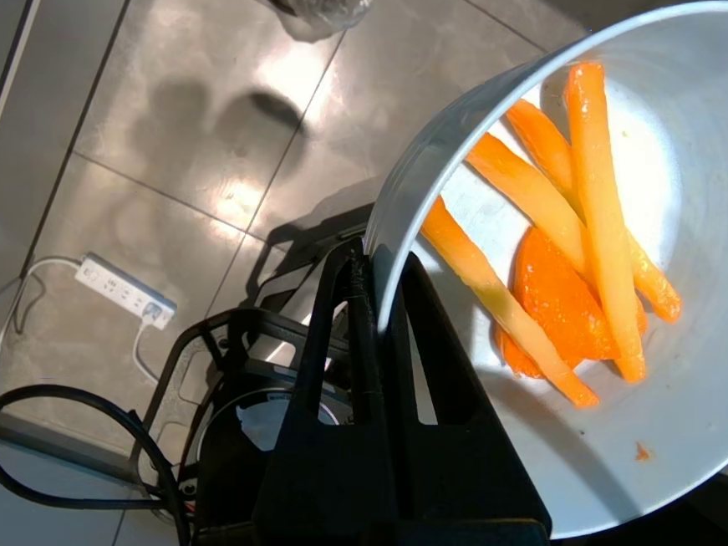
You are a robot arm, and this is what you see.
### From the camera, how far is the power strip at pixel [123, 288]? In cm, please. Format: JSON
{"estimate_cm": 109}

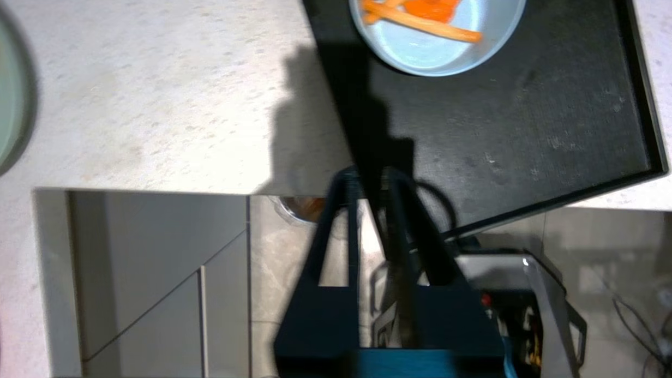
### From the camera, how far is the dish at pixel [437, 39]? In cm, please. Format: JSON
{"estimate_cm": 28}

